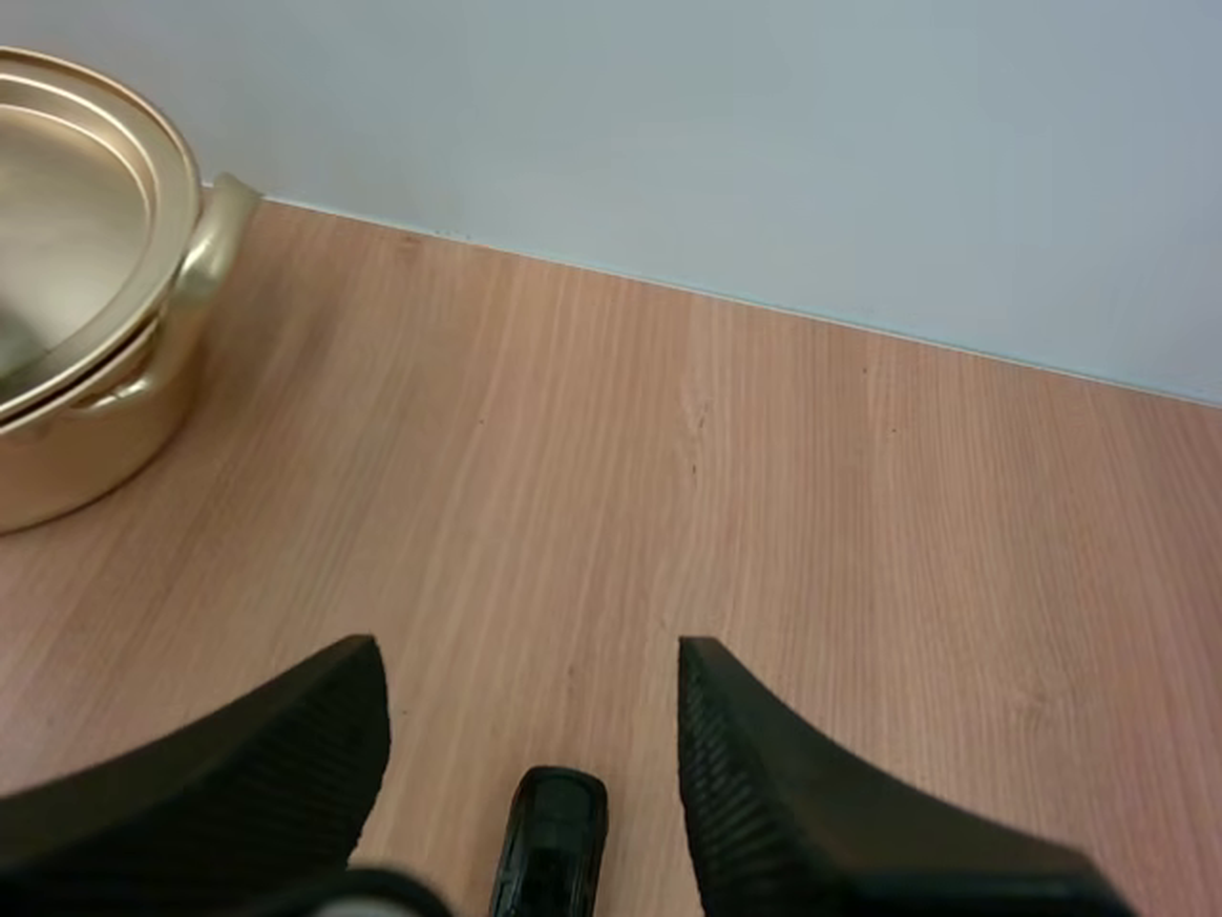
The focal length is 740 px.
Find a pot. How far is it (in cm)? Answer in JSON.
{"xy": [117, 262], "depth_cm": 21.7}
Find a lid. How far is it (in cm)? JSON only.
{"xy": [100, 186], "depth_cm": 23.3}
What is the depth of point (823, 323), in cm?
34.2
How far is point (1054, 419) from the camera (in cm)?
33.2
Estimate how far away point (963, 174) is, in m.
0.274
